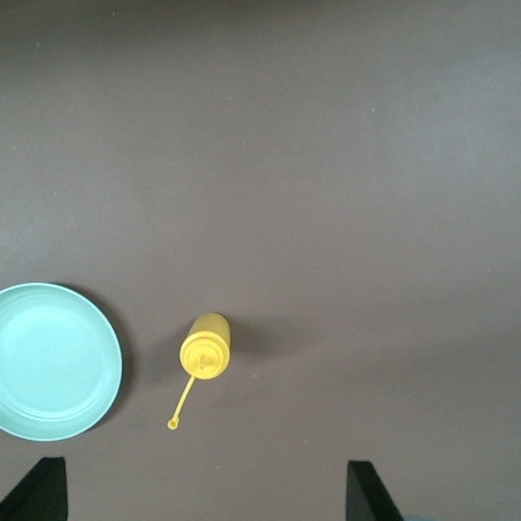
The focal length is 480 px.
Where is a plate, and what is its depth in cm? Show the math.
Location: (41, 355)
Opposite edges: (40, 283), (40, 440)
Apparent span = 440 - 283 = 157 px
True span ≈ 19.8 cm
Depth = focal length × true span / apparent span = 480 × 19.8 / 157 = 60.5 cm
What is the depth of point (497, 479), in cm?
62.4
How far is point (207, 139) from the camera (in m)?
0.570
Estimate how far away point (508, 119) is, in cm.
56.7
